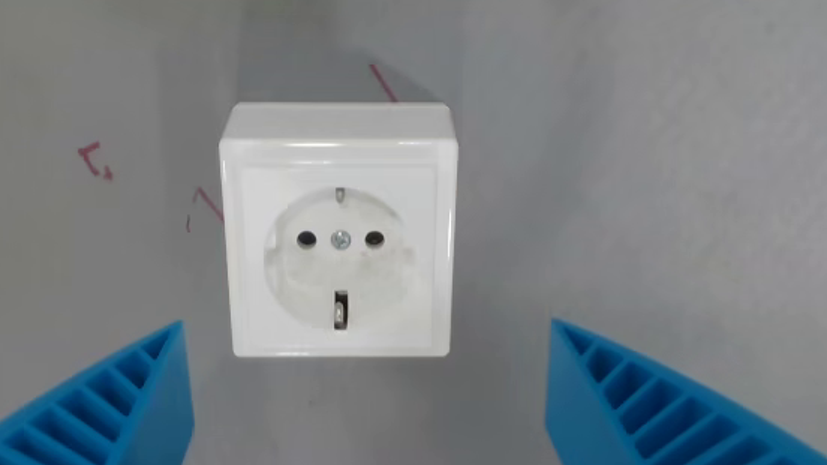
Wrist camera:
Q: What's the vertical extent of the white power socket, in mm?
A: around 50 millimeters
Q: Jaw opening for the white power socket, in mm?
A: around 59 millimeters
